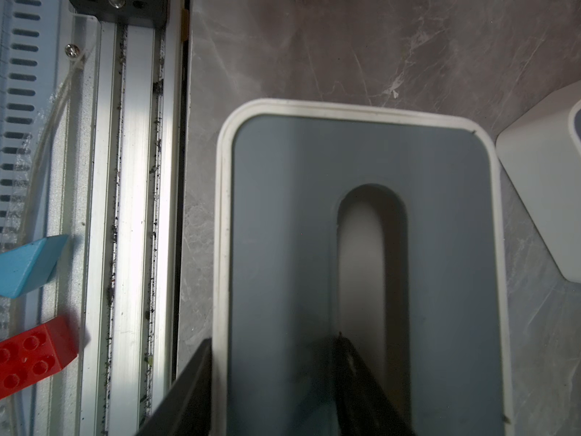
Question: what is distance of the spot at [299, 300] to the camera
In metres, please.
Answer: I'd say 0.092 metres.

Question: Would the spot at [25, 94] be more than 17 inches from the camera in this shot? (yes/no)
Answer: no

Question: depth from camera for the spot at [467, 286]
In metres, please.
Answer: Approximately 0.108 metres.

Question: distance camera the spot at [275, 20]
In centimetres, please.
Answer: The depth is 22.3 centimetres.

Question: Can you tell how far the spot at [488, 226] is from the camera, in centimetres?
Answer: About 11.3 centimetres from the camera.

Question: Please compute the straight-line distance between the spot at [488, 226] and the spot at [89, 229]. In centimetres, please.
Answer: Around 25.6 centimetres.

